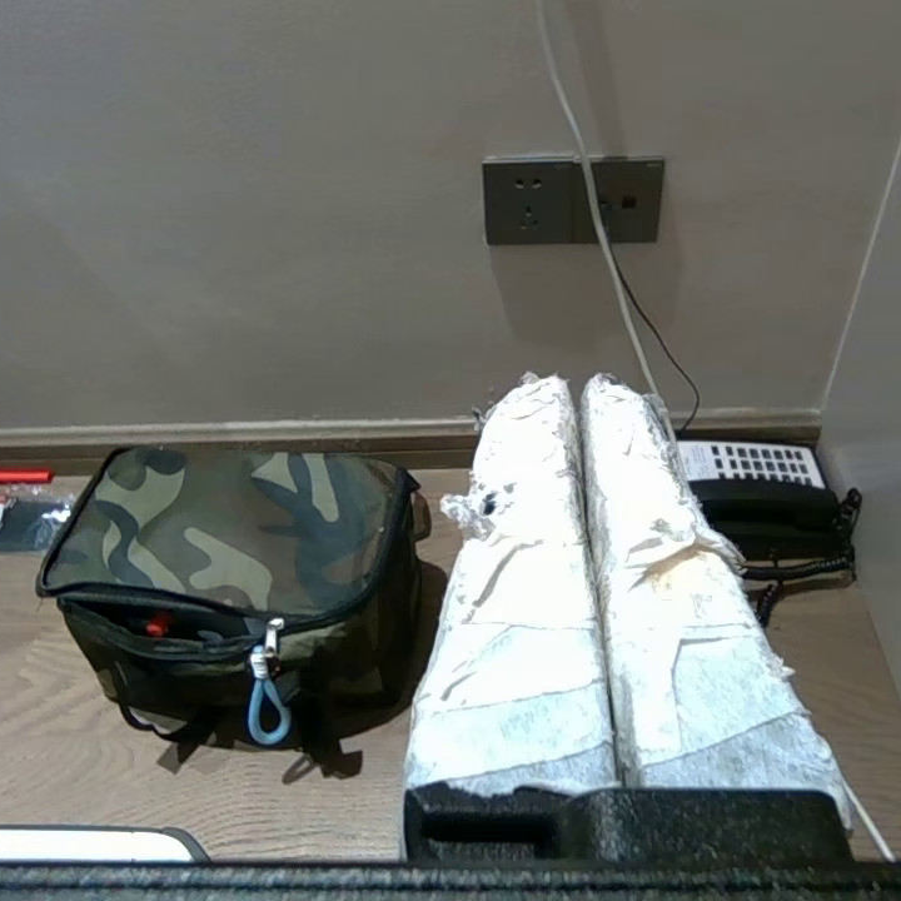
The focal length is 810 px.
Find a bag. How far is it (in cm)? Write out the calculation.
Position in the image: (232, 561)
Endpoints: (36, 586), (416, 605)
Size in the image = √((416 − 36)² + (605 − 586)²) = 380 px
Actual size ≈ 34.2 cm
Depth = focal length × actual size ÷ size in the image = 810 × 34.2 ÷ 380 = 72.9 cm
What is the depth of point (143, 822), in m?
0.738
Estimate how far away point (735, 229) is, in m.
0.828
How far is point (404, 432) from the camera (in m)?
1.012
